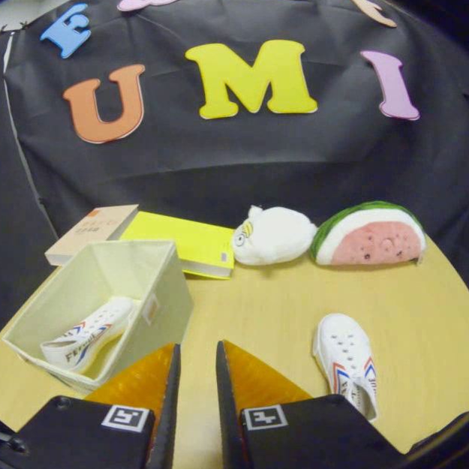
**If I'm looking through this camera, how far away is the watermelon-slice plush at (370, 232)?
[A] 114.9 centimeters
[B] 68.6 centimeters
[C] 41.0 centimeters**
[C]

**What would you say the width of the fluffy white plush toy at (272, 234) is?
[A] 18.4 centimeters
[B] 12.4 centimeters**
[A]

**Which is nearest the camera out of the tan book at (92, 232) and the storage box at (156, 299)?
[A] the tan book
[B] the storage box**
[B]

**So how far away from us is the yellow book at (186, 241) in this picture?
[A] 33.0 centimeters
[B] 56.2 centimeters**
[B]

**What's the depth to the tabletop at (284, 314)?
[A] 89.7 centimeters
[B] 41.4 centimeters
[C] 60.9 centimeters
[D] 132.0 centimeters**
[B]

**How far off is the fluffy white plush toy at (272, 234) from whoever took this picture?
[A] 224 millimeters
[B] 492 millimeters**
[B]

